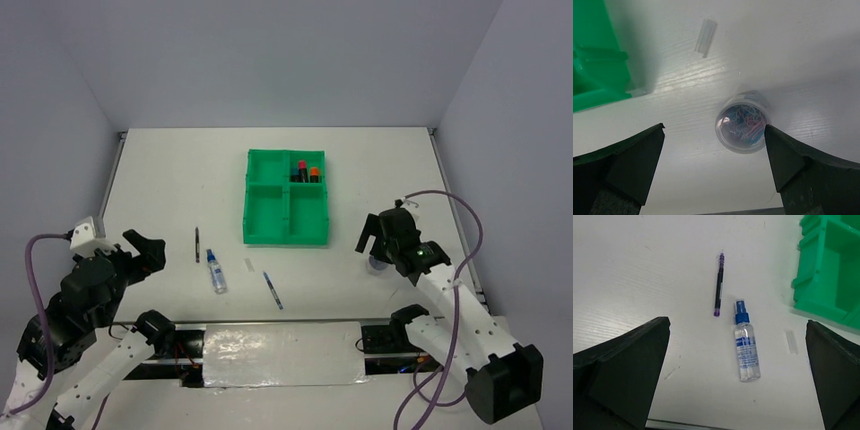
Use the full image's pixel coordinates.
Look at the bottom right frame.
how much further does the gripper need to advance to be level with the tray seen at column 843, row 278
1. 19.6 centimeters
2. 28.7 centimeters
2. 28.7 centimeters
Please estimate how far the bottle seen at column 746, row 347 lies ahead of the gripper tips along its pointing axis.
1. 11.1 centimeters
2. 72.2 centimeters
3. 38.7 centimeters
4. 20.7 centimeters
1. 11.1 centimeters
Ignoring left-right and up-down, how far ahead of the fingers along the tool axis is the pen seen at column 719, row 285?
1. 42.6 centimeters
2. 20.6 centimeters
2. 20.6 centimeters
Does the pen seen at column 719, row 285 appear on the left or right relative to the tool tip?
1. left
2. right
1. left
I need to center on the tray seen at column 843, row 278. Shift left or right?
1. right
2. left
1. right
